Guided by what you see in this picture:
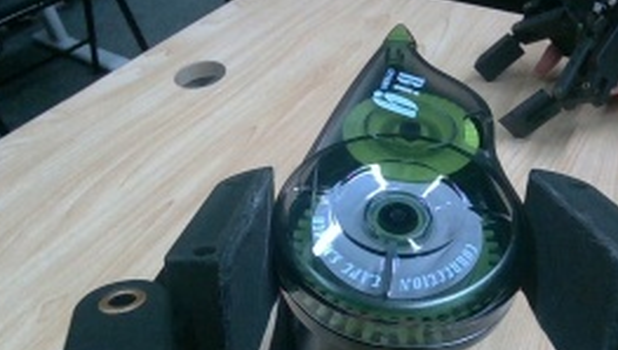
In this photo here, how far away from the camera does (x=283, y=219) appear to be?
0.096m

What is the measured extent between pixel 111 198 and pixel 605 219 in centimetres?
36.4

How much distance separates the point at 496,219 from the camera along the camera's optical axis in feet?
0.300

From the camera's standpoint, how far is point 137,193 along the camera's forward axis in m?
0.386

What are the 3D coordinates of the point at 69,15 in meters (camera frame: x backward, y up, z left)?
(-2.004, 0.596, 0.890)

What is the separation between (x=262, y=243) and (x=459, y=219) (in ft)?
0.118

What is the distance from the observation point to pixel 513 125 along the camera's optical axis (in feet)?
1.225

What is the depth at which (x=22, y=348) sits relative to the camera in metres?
0.299

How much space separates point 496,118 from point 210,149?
0.233 metres

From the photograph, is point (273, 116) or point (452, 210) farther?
point (273, 116)

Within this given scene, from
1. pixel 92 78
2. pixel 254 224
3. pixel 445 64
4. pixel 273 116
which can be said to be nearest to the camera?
pixel 254 224

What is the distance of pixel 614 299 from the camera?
0.068m

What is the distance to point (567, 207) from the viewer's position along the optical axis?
3.19 inches

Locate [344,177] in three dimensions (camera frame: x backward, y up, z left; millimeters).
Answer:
(-98, -1, -7)

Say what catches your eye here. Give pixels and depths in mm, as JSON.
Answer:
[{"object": "table", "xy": [55, 193], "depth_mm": 396}, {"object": "correction tape dispenser", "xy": [395, 221], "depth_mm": 91}]

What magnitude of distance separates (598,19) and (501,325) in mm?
226

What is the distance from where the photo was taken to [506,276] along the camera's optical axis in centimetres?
8.6

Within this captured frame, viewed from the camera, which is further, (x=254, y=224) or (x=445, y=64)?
(x=445, y=64)
